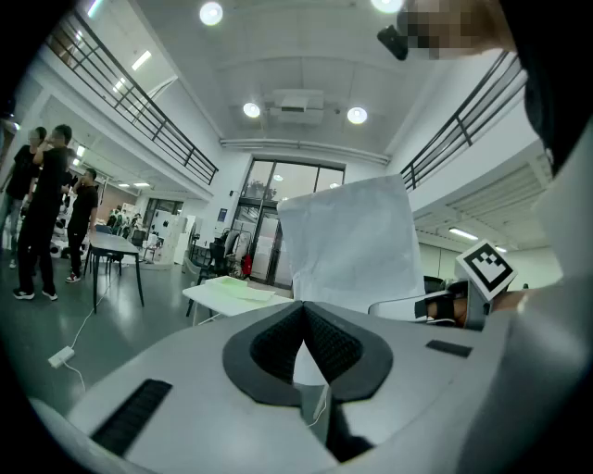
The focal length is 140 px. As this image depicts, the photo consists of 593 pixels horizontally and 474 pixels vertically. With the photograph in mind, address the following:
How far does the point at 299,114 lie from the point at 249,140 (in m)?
1.974

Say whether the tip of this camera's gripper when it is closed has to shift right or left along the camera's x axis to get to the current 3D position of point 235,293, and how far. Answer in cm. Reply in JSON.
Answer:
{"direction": "left", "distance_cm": 51.0}

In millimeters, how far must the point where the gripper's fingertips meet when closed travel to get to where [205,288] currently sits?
1166

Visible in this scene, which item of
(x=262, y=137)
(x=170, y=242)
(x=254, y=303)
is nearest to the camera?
(x=254, y=303)

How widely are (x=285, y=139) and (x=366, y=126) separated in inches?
109.12

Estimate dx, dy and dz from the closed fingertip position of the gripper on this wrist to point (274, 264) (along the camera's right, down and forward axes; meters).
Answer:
(-0.812, 0.860, 4.167)

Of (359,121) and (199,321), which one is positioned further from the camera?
(359,121)

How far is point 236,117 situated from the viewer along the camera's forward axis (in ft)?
13.531

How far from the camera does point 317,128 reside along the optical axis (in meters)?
4.011

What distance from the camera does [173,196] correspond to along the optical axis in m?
4.583

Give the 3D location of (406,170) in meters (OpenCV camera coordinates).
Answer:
(2.613, -1.596, 2.797)

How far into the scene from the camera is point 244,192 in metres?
4.821

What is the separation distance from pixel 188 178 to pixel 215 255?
2.513 meters

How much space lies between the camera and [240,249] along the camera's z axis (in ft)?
12.642

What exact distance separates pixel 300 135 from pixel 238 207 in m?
3.413

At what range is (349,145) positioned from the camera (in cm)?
419.6

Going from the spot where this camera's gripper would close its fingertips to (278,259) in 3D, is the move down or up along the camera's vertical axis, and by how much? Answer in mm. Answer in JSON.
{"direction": "down", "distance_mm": 717}

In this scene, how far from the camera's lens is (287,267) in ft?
13.964

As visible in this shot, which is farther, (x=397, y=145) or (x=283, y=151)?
(x=283, y=151)

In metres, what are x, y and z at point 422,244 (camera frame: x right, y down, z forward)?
(4.057, 0.326, 3.811)

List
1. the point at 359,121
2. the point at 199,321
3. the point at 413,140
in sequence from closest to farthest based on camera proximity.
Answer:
1. the point at 199,321
2. the point at 413,140
3. the point at 359,121

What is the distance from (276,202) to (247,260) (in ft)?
6.926

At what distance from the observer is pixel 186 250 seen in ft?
12.321

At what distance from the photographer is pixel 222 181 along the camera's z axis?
4588mm

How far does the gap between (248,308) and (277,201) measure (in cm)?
419.6

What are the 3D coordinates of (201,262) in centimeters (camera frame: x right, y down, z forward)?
(-326.6, 90.5, 402.2)

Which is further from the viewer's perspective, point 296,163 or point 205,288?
point 296,163
